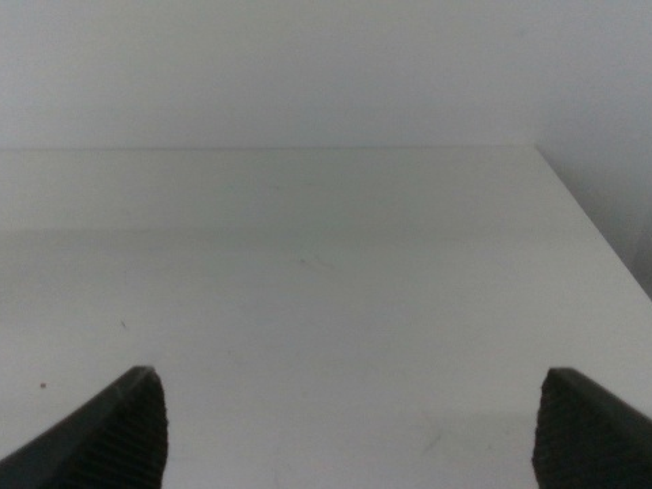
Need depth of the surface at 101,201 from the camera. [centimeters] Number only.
54.9

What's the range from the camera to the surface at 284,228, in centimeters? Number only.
50.0

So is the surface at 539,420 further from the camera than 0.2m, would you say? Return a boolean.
false

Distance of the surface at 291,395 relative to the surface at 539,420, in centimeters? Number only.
22.6

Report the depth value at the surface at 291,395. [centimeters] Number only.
33.2

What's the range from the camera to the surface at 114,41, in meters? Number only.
0.579

